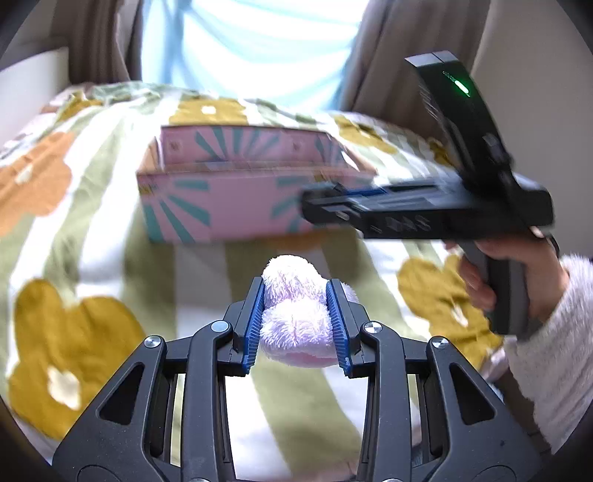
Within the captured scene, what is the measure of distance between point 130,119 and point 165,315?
487 millimetres

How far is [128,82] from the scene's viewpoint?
0.559 meters

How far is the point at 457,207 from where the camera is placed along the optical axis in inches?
3.59

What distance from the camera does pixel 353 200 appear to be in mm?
158

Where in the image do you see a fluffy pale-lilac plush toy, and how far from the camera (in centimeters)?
(297, 308), 10.5 centimeters

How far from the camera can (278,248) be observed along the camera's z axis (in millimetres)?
319

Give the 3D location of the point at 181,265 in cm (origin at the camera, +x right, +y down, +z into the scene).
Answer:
(-14.2, 4.7, 25.3)

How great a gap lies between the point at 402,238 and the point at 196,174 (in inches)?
7.83

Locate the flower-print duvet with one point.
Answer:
(74, 178)

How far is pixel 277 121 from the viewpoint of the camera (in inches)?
27.18

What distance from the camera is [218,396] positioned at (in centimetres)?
4.9

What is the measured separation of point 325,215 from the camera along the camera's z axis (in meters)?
0.180

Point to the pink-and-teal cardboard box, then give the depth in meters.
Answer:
(211, 208), 0.250 meters

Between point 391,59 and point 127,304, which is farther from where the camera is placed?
point 391,59

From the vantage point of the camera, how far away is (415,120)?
1118 millimetres

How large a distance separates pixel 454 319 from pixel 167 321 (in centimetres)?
40.4

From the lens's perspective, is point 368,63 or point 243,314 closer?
point 243,314

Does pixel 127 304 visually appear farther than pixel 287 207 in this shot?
No

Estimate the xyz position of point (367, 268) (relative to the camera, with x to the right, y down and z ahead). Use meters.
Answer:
(0.104, 0.062, 0.327)

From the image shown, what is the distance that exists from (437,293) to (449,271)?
7.2cm
